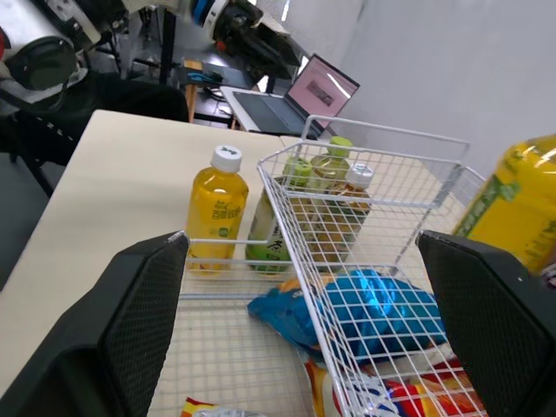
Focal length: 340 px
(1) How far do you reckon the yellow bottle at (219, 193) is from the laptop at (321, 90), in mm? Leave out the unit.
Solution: 963
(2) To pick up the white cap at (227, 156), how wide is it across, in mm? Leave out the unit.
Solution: 29
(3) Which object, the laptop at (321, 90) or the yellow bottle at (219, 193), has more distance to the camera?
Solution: laptop
